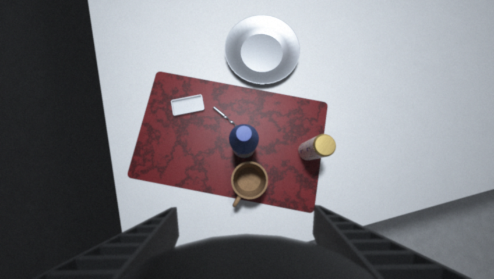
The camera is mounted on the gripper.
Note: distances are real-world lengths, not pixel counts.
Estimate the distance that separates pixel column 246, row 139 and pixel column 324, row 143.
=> 189 mm.
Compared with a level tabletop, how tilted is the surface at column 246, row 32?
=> 22°.
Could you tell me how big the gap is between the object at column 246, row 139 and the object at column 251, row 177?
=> 16 mm.
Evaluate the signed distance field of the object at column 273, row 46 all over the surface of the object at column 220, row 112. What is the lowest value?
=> 115 mm.
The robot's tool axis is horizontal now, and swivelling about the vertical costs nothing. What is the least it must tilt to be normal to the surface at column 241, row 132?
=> 90°.
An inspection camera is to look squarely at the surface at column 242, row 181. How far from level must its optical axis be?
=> 90°.
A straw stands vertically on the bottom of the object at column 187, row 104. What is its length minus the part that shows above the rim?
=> 8 mm.
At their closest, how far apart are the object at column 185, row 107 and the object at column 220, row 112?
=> 25 mm.
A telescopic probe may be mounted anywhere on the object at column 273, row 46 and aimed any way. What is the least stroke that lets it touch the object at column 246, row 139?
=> 155 mm.
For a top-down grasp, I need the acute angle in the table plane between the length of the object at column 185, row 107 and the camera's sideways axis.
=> 12°.
